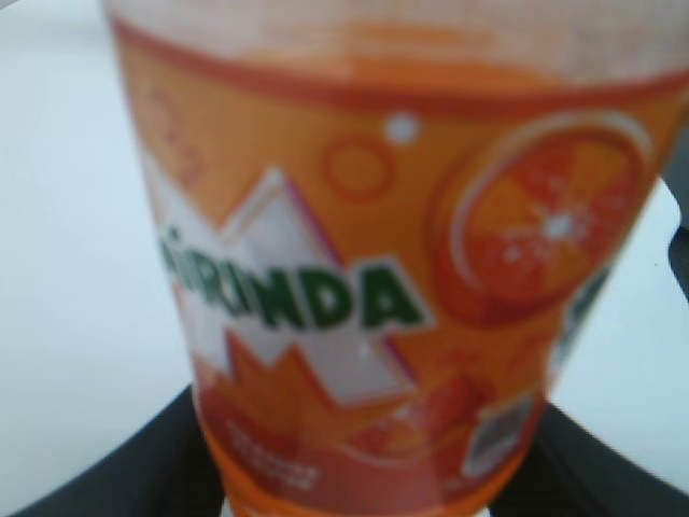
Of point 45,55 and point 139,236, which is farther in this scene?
point 45,55

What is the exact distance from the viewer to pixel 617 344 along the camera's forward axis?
234mm

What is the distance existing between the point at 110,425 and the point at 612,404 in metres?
0.194

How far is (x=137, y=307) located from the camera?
9.47 inches

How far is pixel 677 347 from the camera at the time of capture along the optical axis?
0.234 m

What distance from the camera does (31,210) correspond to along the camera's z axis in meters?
0.286

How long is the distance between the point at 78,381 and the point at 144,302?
1.76 inches

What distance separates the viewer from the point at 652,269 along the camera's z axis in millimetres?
266

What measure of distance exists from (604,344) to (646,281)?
0.049 metres

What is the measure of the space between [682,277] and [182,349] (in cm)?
23.2

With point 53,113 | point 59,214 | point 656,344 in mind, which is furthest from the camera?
point 53,113

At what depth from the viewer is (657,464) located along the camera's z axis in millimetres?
195

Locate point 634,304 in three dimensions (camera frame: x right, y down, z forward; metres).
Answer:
(0.136, 0.030, 0.251)

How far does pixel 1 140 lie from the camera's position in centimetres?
33.2

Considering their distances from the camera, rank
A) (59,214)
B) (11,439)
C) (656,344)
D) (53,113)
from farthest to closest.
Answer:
(53,113) → (59,214) → (656,344) → (11,439)

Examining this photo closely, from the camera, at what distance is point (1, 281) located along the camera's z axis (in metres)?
0.248

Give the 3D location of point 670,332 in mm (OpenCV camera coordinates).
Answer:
(146, 41, 239)

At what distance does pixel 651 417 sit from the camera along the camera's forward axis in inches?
8.24

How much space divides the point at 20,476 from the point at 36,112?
259mm

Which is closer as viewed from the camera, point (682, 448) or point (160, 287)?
point (682, 448)

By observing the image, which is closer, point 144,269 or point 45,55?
point 144,269

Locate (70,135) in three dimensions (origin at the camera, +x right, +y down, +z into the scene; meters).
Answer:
(-0.175, -0.067, 0.341)

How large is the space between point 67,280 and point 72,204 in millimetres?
60
